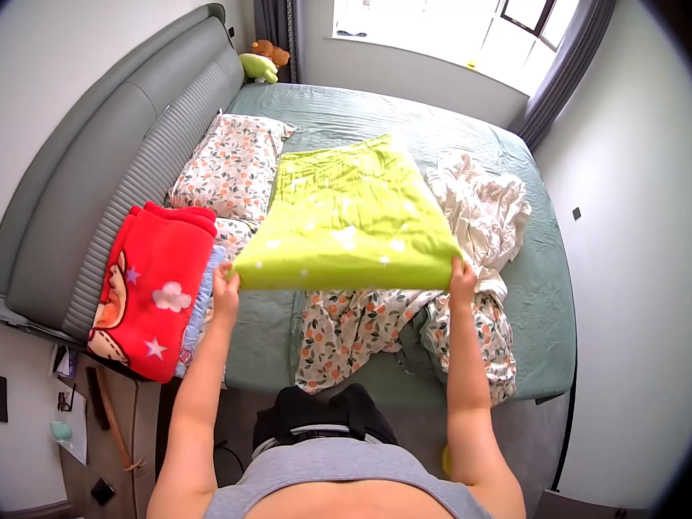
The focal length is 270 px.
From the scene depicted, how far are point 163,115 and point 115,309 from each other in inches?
32.63

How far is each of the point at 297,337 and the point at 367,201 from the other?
54.1cm

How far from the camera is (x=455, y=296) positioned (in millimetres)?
507

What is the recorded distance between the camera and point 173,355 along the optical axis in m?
0.633

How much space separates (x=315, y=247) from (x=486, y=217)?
2.903 feet

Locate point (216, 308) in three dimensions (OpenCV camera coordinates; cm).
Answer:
(-25.0, 9.6, 47.0)

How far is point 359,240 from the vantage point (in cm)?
57.9

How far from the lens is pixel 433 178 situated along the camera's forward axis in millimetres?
1212

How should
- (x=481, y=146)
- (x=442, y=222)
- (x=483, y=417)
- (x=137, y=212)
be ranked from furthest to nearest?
1. (x=481, y=146)
2. (x=137, y=212)
3. (x=442, y=222)
4. (x=483, y=417)

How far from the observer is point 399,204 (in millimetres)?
652

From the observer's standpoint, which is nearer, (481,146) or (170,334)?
(170,334)

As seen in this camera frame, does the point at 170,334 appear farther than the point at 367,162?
No

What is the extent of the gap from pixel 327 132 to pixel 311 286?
1100 mm

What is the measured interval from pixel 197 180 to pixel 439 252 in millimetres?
1014

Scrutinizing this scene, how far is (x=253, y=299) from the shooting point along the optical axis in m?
0.956

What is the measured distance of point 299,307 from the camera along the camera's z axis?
38.27 inches

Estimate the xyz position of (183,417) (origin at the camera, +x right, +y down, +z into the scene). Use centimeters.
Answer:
(-23.6, 23.6, 28.8)

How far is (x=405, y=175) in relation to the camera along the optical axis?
0.728 metres

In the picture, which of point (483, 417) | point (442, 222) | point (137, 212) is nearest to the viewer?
point (483, 417)

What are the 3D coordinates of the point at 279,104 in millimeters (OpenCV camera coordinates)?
(-384, -948, 1393)

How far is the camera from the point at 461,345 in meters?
0.446

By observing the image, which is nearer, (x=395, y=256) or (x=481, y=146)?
(x=395, y=256)

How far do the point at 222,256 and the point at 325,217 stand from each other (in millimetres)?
459
